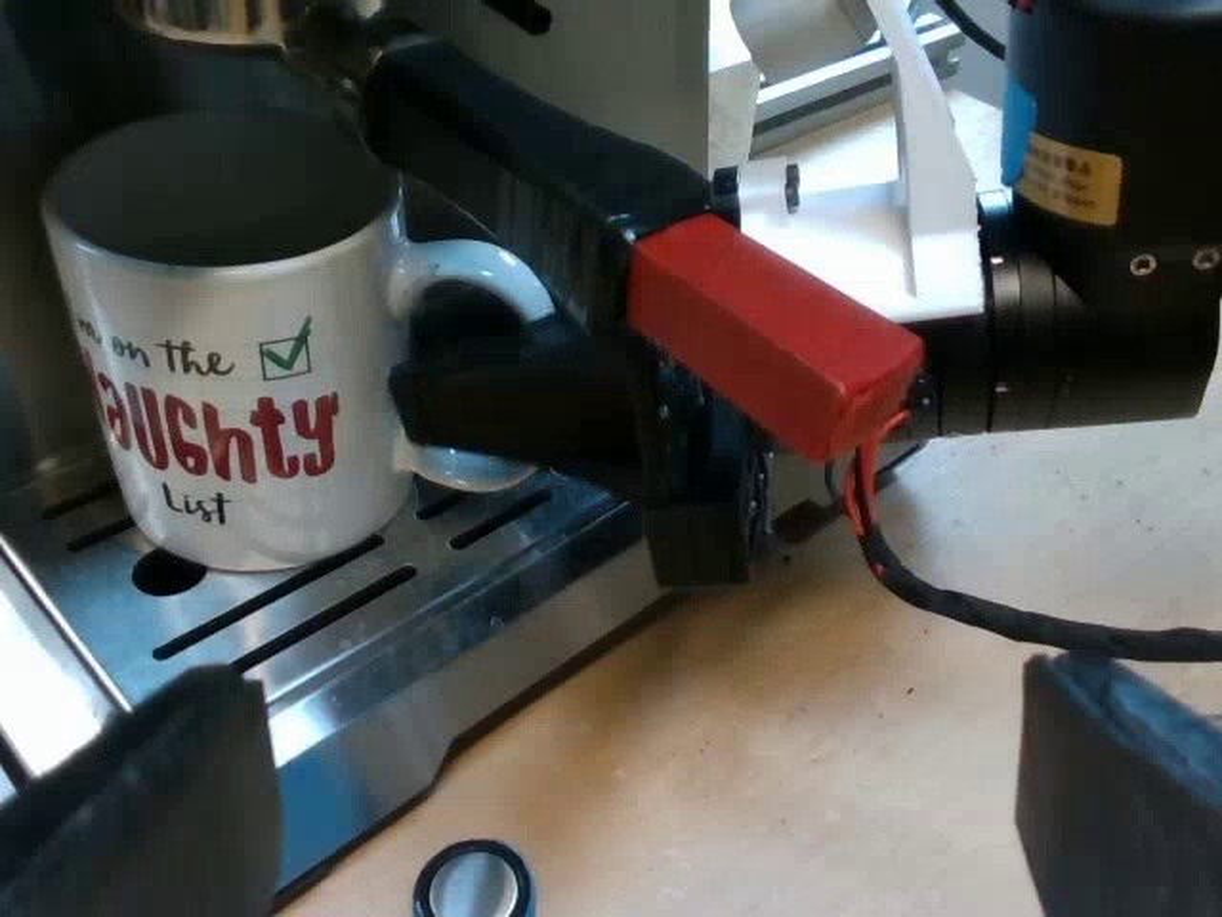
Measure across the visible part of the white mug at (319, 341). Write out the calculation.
Physical span ≈ 11.3 cm
Opposite edges: (254, 112), (374, 530)
Span in the image = √((374 − 254)² + (530 − 112)²) = 435 px
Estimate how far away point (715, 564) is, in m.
0.23
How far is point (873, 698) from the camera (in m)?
0.37
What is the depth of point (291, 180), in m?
0.29
